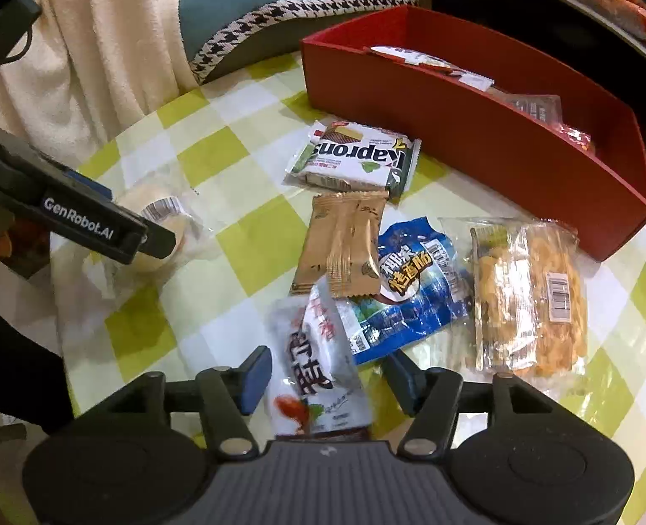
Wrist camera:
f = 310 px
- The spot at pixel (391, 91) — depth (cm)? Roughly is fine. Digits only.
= 20
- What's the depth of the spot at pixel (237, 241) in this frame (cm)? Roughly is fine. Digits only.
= 21
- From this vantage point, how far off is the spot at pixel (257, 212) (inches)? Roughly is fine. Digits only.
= 8
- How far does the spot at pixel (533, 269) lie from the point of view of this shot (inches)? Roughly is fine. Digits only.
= 5
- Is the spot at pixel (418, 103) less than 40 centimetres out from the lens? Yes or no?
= Yes.
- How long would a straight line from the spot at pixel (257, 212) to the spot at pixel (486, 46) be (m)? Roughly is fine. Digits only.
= 0.30
